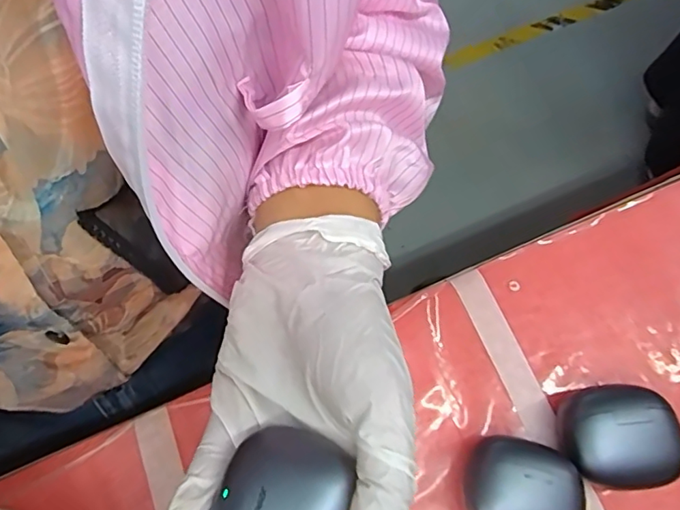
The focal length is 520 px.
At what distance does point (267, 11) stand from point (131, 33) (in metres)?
0.085

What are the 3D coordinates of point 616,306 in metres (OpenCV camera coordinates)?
(0.163, 0.031, 0.344)

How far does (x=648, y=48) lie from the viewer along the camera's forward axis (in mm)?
1400

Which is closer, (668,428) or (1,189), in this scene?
(1,189)

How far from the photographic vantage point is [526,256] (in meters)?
0.348

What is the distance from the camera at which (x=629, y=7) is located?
145.7cm

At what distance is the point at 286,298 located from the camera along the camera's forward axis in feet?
0.663

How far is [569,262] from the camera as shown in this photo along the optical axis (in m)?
0.352

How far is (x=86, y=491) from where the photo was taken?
10.40 inches

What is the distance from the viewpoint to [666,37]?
4.470 ft

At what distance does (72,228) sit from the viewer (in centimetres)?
16.8

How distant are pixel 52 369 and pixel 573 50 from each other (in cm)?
162.3

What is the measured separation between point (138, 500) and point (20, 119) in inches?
8.36

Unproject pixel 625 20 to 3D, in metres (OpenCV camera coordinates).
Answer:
(0.722, -0.606, 1.466)

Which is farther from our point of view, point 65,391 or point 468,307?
point 468,307

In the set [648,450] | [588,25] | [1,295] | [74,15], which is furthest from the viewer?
[588,25]

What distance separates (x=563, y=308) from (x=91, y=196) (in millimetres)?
281

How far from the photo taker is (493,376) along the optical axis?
1.049 ft

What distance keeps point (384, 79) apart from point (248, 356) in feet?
0.479

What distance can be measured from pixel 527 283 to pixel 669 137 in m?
1.236

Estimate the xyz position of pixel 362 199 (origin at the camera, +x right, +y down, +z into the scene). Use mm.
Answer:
(9, -25, 235)

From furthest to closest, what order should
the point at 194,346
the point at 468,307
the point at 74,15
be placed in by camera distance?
the point at 194,346
the point at 468,307
the point at 74,15

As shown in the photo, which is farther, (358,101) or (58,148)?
(358,101)
